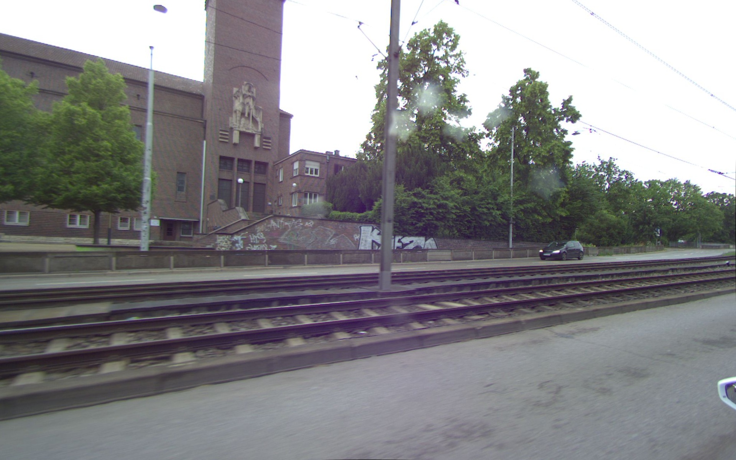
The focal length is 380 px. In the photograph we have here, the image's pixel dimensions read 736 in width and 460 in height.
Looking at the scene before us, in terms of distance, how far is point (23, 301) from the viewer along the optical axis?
6398mm

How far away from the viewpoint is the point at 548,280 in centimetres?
1053

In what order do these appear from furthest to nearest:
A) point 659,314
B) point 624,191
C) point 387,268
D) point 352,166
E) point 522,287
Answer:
1. point 624,191
2. point 352,166
3. point 522,287
4. point 387,268
5. point 659,314

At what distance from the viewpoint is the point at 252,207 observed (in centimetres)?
4369

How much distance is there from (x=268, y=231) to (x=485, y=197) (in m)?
17.2

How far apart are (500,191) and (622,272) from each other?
17.1 m

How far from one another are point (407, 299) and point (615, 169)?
78.9 meters

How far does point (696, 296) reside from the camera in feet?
30.3

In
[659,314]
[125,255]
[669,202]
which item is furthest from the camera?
[669,202]

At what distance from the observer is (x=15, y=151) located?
20042 mm

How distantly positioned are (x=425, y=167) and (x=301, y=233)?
11336 mm

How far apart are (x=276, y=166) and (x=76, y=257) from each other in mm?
29007

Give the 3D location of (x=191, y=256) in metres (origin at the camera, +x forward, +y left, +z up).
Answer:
(17.14, 8.16, -1.02)

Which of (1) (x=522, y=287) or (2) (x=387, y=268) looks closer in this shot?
(2) (x=387, y=268)

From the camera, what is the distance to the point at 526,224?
109ft

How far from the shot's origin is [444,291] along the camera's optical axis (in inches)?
333

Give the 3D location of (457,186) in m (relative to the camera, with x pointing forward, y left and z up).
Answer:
(27.19, -6.23, 3.21)

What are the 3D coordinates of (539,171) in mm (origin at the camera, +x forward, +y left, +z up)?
(32464, -14506, 5079)

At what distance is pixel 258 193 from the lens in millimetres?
44075

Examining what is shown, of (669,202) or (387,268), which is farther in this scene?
(669,202)

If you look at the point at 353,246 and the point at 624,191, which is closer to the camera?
the point at 353,246

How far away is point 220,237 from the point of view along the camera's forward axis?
19670 mm

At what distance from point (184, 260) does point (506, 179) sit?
2555 cm
